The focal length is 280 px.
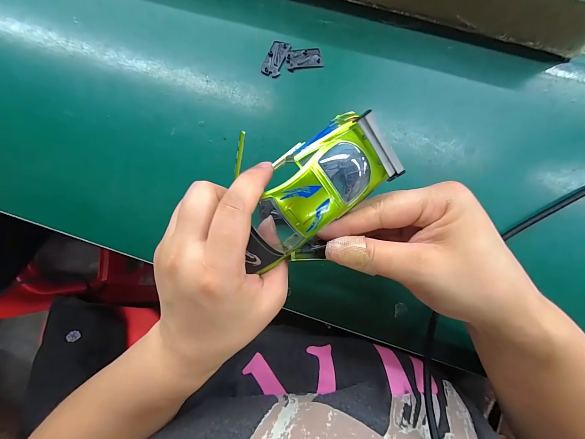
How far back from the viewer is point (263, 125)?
0.859ft

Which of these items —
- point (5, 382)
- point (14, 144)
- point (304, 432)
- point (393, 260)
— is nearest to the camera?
point (393, 260)

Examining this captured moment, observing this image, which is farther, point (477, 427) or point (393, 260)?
point (477, 427)

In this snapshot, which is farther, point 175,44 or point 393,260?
point 175,44

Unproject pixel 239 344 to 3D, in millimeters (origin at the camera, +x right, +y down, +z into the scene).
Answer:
(-34, 80, 178)

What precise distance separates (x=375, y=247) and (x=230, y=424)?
0.153 meters

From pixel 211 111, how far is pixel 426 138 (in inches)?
7.91

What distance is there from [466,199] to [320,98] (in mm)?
167

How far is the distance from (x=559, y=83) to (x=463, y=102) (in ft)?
0.272

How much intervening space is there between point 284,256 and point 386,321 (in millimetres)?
132

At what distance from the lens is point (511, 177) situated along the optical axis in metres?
0.242

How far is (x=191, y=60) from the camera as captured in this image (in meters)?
0.266

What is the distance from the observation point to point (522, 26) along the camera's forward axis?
0.227m

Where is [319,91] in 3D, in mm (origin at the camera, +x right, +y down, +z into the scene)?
(26, -121, 263)

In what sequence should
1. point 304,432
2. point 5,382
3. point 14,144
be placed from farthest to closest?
point 5,382, point 14,144, point 304,432

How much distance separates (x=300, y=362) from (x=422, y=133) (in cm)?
23.6

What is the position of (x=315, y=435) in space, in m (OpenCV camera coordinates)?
(0.015, 0.141, 0.181)

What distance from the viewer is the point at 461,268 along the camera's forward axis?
144 millimetres

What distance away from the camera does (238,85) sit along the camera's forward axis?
0.263 metres

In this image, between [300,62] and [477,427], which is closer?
[477,427]

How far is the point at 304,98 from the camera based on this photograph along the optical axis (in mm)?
263

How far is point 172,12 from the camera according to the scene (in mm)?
264

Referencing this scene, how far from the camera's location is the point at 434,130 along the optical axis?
0.251 meters
